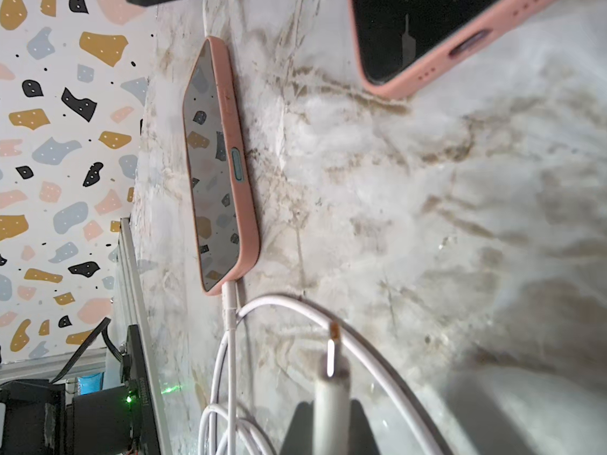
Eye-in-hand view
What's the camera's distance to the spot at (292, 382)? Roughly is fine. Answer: 0.17 m
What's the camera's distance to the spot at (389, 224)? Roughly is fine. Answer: 0.12 m
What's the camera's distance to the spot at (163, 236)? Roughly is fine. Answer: 0.38 m
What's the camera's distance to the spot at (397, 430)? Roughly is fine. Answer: 0.11 m
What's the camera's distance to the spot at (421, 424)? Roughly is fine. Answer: 0.11 m
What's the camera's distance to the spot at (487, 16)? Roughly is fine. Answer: 0.08 m
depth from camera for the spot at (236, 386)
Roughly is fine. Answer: 0.21 m
